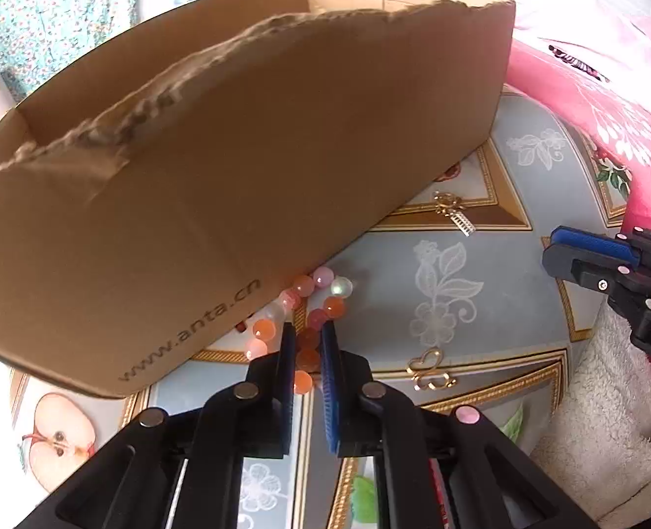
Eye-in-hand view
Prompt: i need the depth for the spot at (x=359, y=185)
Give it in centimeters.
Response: 12.2

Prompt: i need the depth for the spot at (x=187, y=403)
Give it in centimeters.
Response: 11.5

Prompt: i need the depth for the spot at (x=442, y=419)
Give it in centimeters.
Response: 6.8

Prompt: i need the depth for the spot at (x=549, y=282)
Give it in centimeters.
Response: 13.5

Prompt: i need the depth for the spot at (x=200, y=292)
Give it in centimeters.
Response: 10.0

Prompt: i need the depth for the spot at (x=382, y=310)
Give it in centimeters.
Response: 13.5

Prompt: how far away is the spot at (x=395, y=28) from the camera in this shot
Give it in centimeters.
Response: 7.2

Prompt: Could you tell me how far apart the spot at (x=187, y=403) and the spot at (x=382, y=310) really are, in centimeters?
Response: 9.9

